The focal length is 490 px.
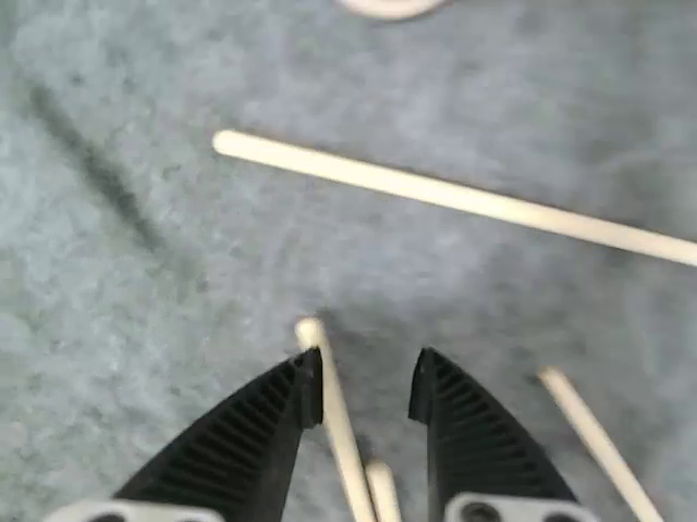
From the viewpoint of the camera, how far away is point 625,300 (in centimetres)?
13.2

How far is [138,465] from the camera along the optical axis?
0.134m

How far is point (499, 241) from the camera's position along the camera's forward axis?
12.3 centimetres

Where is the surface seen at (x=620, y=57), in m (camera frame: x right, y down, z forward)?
(0.059, -0.046, 0.111)

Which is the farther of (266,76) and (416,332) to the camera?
(416,332)

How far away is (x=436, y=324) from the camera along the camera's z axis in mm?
130

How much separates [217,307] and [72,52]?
63 mm

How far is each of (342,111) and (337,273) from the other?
39mm

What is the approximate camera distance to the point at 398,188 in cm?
11.3

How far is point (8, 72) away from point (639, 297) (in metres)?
0.158

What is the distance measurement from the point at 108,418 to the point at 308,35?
0.107m

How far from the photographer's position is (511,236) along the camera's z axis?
0.123 m

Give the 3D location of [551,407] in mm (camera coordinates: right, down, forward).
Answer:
(55, 42, 141)

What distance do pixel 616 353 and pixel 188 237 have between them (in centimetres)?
11.8

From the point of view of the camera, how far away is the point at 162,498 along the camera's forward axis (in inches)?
3.03

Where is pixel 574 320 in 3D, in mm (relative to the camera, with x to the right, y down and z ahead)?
(58, 16, 133)

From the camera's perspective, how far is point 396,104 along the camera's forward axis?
0.359 ft

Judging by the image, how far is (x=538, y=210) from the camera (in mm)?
117

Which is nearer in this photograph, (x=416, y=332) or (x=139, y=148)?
(x=139, y=148)

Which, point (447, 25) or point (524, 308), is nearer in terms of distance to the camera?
point (447, 25)

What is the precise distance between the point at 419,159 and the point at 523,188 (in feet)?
0.088
